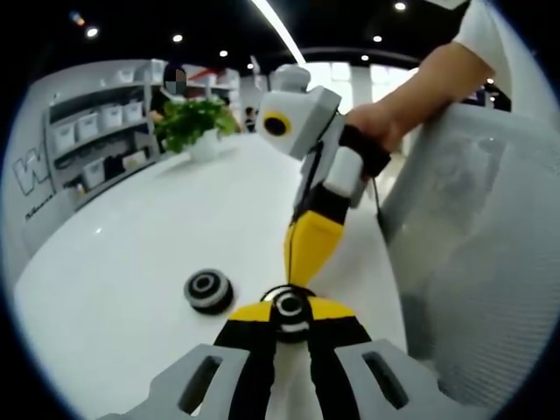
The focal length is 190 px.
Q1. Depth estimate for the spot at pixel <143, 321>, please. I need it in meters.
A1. About 0.117 meters

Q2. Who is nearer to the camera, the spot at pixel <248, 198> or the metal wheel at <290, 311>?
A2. The metal wheel at <290, 311>

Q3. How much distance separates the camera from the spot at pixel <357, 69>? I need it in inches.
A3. About 137.6 inches

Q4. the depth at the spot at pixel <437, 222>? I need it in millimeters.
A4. About 155 millimeters

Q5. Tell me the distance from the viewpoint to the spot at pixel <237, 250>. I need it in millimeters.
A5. About 207 millimeters

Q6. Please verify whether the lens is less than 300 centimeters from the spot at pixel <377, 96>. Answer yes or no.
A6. No

